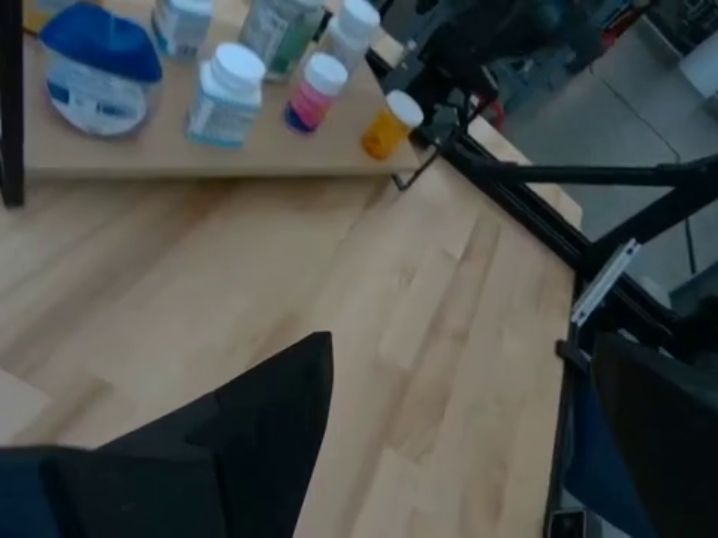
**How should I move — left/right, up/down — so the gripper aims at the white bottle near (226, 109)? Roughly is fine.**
Left by 178 millimeters, up by 46 millimeters

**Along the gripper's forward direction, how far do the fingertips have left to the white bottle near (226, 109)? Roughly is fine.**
About 334 millimeters

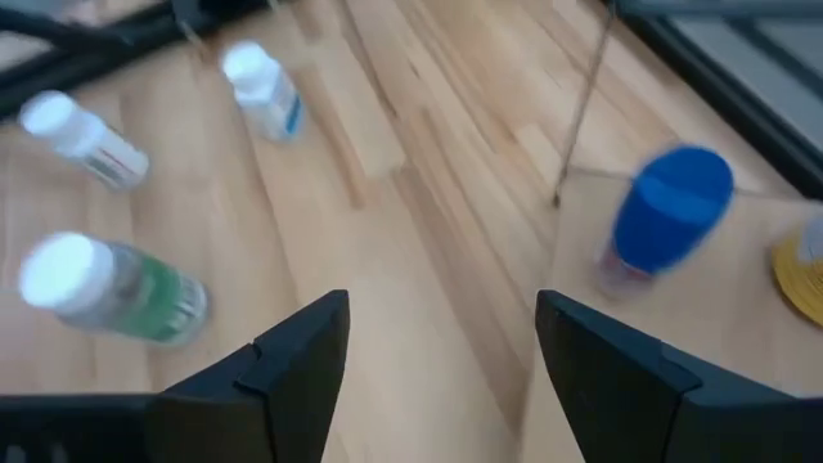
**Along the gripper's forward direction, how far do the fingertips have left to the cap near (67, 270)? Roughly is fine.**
About 138 millimeters

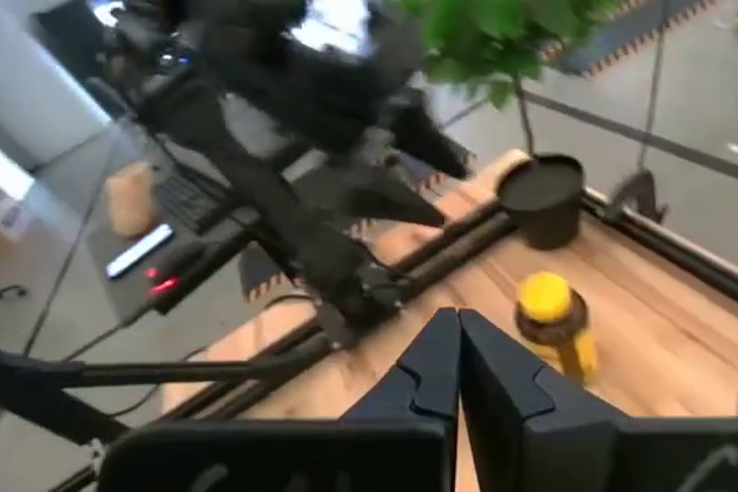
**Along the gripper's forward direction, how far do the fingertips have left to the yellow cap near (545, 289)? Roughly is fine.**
About 285 millimeters

